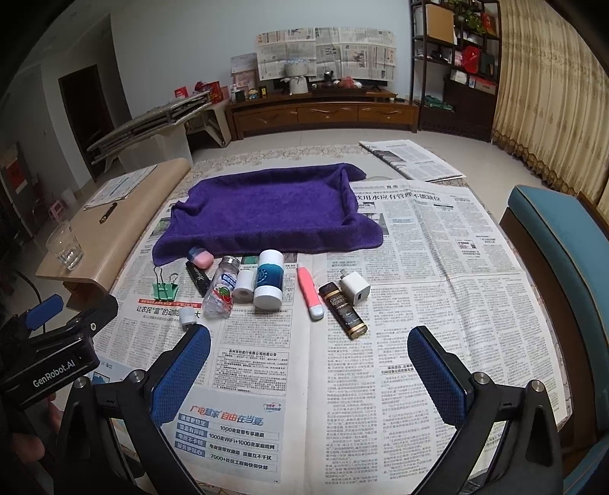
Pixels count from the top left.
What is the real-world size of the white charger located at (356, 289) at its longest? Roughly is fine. Approx. 0.04 meters.
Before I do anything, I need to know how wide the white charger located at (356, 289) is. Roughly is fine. Approx. 0.03 meters.
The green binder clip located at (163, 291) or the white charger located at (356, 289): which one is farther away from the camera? The green binder clip.
